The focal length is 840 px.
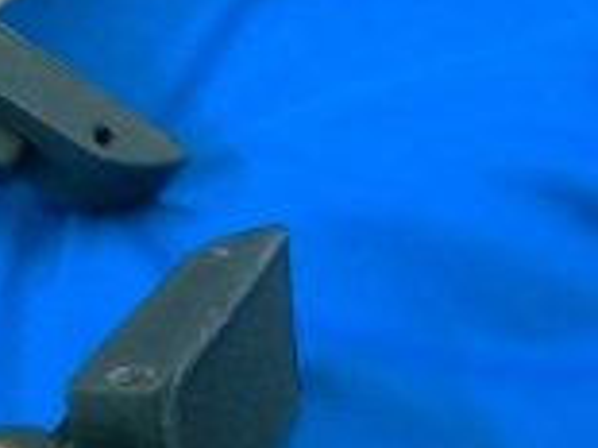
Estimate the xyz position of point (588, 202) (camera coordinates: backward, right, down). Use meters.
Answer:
(-0.102, 0.037, -0.003)

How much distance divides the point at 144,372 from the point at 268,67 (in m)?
0.091

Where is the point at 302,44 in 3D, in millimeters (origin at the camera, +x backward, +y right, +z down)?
(-152, 1, -32)

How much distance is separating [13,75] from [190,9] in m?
0.050

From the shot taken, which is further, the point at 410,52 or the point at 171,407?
the point at 410,52

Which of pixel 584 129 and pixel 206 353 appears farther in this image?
pixel 584 129

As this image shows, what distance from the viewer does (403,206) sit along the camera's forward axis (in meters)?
0.111

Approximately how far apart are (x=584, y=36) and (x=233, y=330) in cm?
7.5

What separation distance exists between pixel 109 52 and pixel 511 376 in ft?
0.324

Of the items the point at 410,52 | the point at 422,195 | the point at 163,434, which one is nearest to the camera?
the point at 163,434

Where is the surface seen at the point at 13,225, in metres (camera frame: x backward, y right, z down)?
(-0.130, -0.039, 0.000)

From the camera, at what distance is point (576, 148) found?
107mm

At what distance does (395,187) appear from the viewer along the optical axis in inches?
4.49

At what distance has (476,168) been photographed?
0.112m

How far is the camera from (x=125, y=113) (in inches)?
5.06

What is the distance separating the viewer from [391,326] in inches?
4.03

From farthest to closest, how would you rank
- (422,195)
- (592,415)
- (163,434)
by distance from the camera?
(422,195) > (592,415) > (163,434)

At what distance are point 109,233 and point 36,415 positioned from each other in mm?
26

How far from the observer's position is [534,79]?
0.387 feet

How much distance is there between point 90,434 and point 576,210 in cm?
6.4

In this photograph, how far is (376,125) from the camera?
12.4 centimetres

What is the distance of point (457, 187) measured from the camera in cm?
11.1

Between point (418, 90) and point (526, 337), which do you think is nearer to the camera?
point (526, 337)
